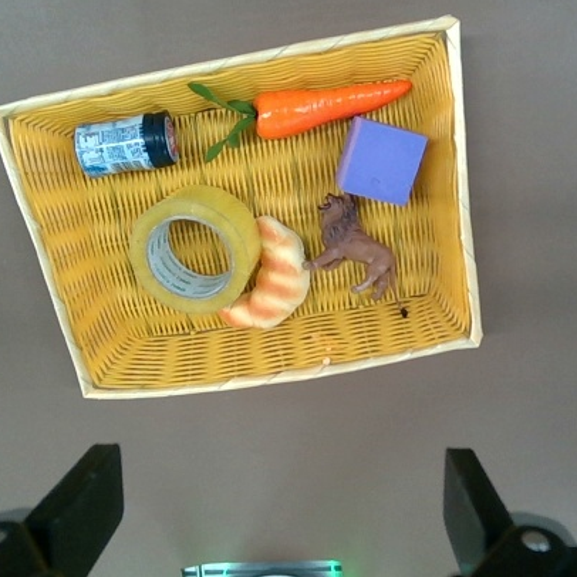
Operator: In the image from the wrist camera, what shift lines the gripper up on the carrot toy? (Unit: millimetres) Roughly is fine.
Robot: left: 25 mm; up: 150 mm
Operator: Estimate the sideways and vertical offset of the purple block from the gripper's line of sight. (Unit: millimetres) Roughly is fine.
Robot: right: 63 mm; up: 113 mm
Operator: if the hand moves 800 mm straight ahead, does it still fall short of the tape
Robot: no
